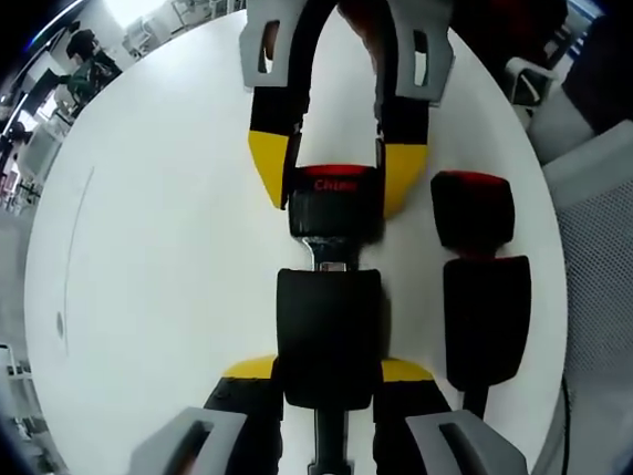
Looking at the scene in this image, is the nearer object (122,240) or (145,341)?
(145,341)

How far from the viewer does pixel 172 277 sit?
0.154 meters

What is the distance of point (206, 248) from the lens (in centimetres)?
15.6

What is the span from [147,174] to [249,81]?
6.63 inches

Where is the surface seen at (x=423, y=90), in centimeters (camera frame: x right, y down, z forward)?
(5.0, -7.0, 8.6)

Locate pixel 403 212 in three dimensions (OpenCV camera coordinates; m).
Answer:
(0.057, -0.017, 0.145)

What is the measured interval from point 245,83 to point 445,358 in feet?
0.629

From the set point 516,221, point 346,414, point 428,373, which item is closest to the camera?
point 428,373

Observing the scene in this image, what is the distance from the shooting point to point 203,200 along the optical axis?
0.548 feet

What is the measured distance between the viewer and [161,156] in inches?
7.49

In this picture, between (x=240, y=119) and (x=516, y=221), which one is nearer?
(x=516, y=221)

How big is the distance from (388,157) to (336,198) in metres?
0.037

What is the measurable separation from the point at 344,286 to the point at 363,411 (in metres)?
0.089

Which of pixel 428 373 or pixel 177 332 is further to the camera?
pixel 177 332

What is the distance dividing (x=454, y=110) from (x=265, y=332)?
23.8 cm

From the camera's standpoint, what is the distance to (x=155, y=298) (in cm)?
15.2

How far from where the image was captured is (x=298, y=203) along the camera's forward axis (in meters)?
0.131

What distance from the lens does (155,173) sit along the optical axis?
0.185 metres

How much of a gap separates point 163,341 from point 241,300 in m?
0.082

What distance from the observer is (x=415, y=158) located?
0.354ft

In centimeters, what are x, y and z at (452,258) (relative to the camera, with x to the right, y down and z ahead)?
(8.8, 1.3, 13.3)

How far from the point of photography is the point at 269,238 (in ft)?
0.498

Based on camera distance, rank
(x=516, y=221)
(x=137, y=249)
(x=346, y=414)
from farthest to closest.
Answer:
1. (x=137, y=249)
2. (x=516, y=221)
3. (x=346, y=414)
